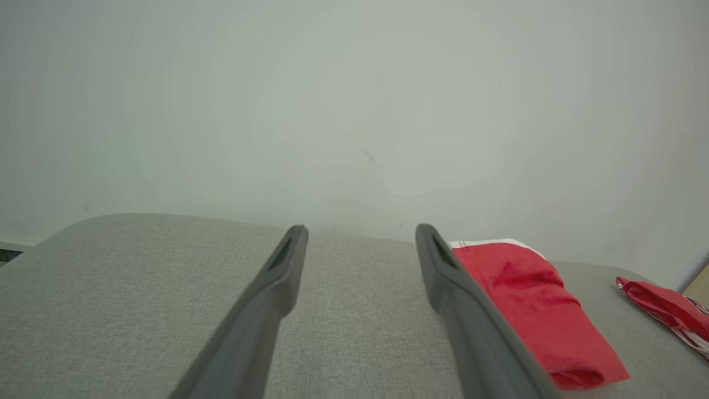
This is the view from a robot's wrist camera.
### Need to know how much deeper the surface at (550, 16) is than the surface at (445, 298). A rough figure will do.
about 43 centimeters

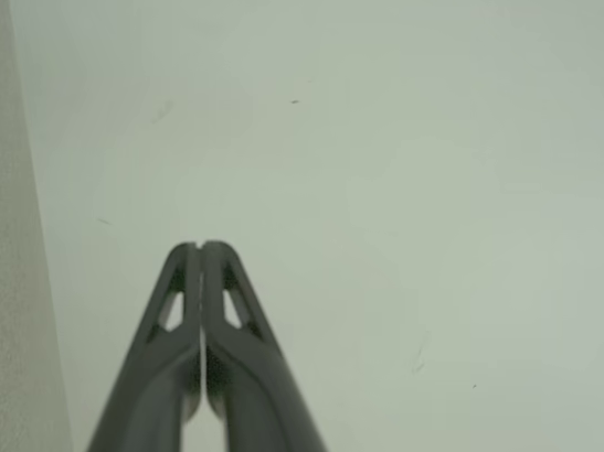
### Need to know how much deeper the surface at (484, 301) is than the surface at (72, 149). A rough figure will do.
about 19 centimeters

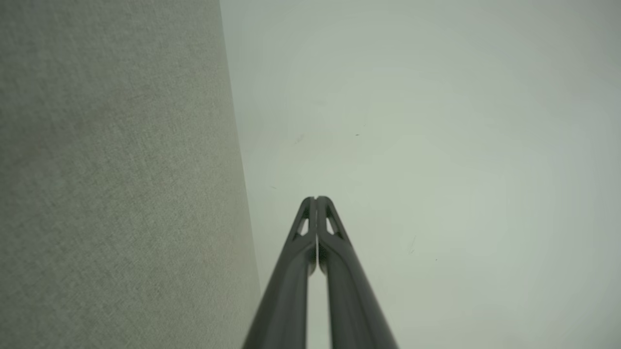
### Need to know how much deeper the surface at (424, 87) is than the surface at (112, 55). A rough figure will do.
about 42 centimeters

